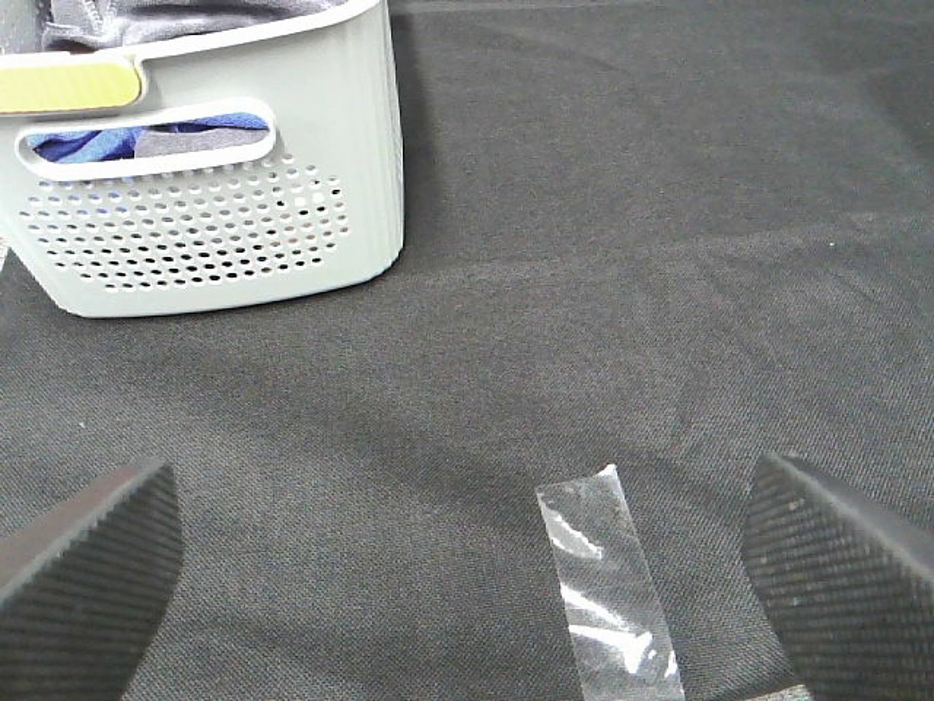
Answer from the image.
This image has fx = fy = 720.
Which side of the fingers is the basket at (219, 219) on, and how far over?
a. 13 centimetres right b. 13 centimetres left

b

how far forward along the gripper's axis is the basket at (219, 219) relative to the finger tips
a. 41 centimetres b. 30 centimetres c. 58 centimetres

b

